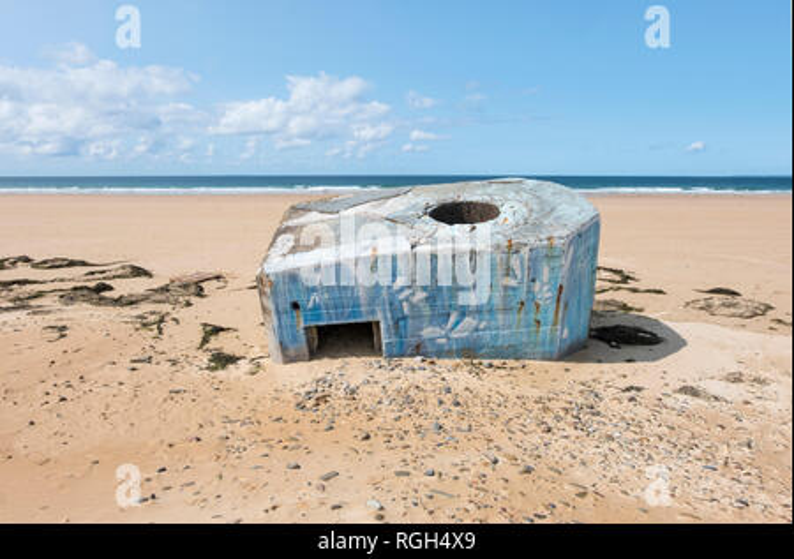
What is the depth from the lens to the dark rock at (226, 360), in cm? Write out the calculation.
Edge pixels: (210, 353), (240, 360)
True size parallel to the image plane: about 31.8 cm
Size in the image = sqrt((240 - 210)^2 + (360 - 353)^2) = 31 px
Focal length: about 500 px
Distance from the camera = focal length * true size / size in the image = 500 * 31.8 / 31 = 512.9 cm
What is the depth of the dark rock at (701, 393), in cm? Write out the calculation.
Edge pixels: (676, 389), (721, 399)
True size parallel to the image plane: about 39.1 cm
Size in the image = sqrt((721 - 676)^2 + (399 - 389)^2) = 46 px
Distance from the camera = focal length * true size / size in the image = 500 * 39.1 / 46 = 425.0 cm
